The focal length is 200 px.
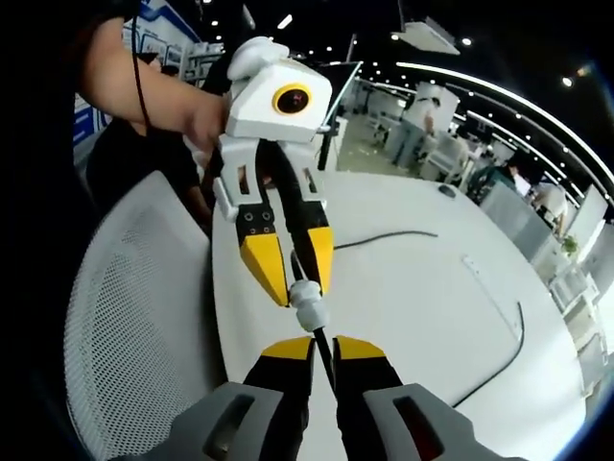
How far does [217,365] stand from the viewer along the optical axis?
0.657ft

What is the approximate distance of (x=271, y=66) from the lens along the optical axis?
0.094m

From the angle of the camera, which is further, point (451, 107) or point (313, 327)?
point (451, 107)

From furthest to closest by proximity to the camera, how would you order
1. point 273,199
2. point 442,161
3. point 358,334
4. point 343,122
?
1. point 442,161
2. point 343,122
3. point 273,199
4. point 358,334

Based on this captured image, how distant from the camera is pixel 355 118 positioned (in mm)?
4444

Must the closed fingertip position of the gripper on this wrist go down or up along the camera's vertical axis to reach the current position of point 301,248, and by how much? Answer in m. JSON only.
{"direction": "up", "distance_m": 0.055}

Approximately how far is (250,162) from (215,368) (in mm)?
240

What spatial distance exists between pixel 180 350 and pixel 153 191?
0.701ft

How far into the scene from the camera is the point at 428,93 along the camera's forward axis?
313.5 cm

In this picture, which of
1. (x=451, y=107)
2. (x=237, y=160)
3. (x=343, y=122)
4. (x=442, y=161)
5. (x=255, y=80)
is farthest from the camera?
(x=451, y=107)

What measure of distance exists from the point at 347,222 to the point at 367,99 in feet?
17.998

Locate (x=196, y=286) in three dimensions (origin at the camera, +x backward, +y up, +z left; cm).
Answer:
(-26.2, -7.1, 18.0)

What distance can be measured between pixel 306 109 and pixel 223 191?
86 millimetres

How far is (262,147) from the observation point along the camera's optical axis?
16.3cm

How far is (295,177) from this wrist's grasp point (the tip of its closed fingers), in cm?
11.9

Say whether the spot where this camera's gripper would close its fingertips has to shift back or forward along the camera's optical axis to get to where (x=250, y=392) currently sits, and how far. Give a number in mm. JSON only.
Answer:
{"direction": "back", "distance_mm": 77}

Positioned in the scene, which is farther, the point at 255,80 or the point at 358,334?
the point at 358,334

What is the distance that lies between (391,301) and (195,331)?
305 millimetres

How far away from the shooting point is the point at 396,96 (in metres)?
3.873

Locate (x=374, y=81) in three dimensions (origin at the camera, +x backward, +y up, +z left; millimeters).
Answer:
(-4046, 4221, -1562)

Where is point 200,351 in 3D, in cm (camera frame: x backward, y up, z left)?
(-19.8, -14.2, 14.7)

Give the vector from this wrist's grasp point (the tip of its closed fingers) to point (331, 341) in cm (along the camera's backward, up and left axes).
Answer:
(-12.3, -7.5, -1.7)

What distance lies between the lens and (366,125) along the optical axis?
423.0 centimetres

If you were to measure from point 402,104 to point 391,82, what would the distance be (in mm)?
923

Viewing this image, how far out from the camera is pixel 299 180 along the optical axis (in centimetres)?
16.0

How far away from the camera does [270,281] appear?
126 millimetres

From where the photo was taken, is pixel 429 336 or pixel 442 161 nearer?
pixel 429 336
